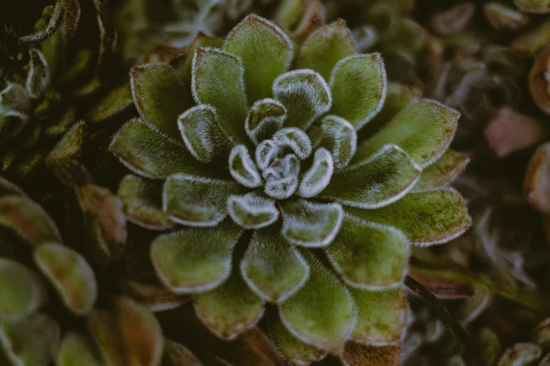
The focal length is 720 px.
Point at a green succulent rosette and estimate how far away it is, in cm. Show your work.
Pixel: (287, 186)
Edges: (141, 65), (405, 301)
Size in the image = √((405 - 141)² + (301 - 65)²) = 354 px
Real size ≈ 9.7 cm
Depth = focal length × real size / size in the image = 720 × 9.7 / 354 = 19.7 cm
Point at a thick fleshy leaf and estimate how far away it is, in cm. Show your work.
Pixel: (424, 217)
Edges: (347, 208), (470, 218)
Size in the image = √((470 - 347)² + (218 - 208)²) = 123 px
Real size ≈ 3.4 cm
Depth = focal length × real size / size in the image = 720 × 3.4 / 123 = 19.9 cm
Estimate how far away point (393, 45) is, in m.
0.256
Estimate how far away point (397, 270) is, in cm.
19.0
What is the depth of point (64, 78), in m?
0.207
